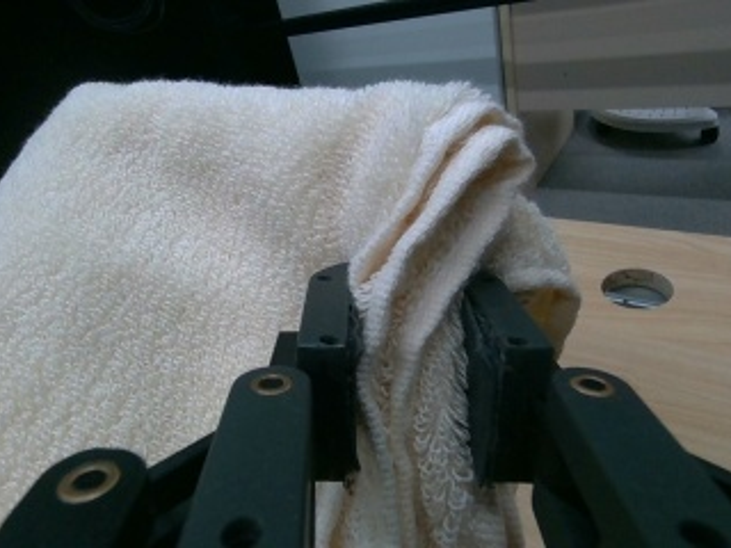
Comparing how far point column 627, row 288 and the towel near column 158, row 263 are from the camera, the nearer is the towel near column 158, row 263.
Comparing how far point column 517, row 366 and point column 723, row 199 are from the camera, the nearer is point column 517, row 366.
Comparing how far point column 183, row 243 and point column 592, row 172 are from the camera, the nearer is point column 183, row 243.
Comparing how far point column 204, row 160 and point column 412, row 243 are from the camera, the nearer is point column 412, row 243.
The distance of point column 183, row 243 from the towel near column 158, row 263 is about 0.8 centimetres.
